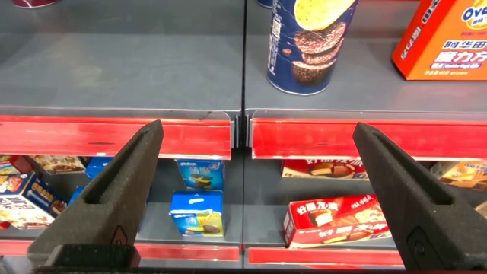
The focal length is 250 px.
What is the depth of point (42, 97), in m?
0.247
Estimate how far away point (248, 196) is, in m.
0.594
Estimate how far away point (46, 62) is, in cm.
28.4
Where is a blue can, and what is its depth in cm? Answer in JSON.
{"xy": [310, 23], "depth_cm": 19.2}
